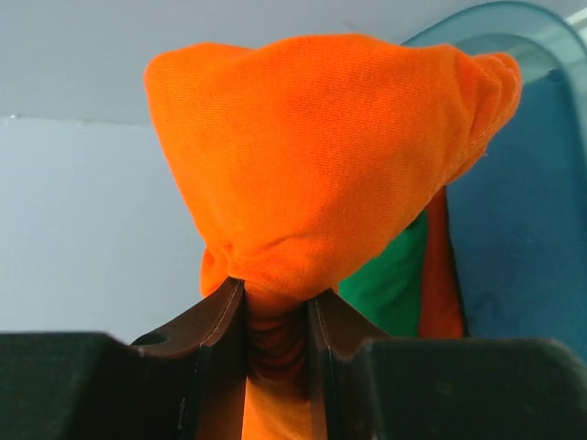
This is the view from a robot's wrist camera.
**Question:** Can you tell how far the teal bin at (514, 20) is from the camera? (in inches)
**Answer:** about 7.5 in

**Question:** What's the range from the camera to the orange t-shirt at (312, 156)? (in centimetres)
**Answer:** about 8.8 cm

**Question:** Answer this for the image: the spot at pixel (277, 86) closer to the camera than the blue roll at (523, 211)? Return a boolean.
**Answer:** true

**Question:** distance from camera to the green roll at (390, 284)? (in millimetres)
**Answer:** about 263 mm

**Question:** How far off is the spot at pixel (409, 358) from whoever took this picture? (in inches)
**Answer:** about 1.2 in

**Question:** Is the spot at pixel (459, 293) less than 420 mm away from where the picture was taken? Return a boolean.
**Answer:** true

